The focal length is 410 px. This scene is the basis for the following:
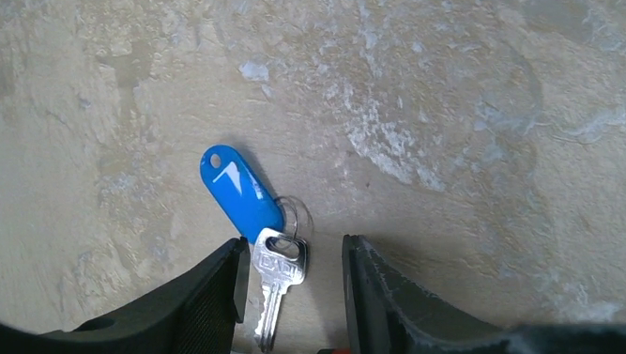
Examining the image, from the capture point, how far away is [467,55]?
13.6cm

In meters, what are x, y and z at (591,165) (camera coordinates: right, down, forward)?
(0.084, -0.003, 0.119)

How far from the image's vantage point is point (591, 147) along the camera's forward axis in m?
0.119

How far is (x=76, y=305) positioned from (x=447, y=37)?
0.241 meters

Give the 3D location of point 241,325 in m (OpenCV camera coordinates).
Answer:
(-0.031, 0.065, 0.179)

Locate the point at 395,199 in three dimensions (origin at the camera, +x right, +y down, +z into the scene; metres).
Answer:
(0.030, 0.008, 0.147)

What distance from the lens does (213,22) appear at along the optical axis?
186 millimetres

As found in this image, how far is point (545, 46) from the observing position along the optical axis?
12.5 cm

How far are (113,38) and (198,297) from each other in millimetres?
182

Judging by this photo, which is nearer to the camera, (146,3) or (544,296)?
(544,296)

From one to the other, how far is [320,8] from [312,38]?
1.2cm

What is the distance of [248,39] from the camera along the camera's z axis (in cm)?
17.7

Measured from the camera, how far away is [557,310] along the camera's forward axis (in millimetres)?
124

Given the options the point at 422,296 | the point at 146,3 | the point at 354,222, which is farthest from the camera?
the point at 146,3

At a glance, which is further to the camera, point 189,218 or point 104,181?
point 104,181

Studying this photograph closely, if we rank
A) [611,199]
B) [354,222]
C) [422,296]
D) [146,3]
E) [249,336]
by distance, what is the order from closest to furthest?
[422,296] → [611,199] → [354,222] → [249,336] → [146,3]

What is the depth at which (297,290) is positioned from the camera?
0.547 ft

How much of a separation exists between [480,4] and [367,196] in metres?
0.077

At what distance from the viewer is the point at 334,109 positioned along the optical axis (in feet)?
0.519

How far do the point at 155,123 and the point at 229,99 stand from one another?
0.048 metres

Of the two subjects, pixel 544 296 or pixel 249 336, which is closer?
pixel 544 296

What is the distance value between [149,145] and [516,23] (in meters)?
0.171

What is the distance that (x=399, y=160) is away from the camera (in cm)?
14.7
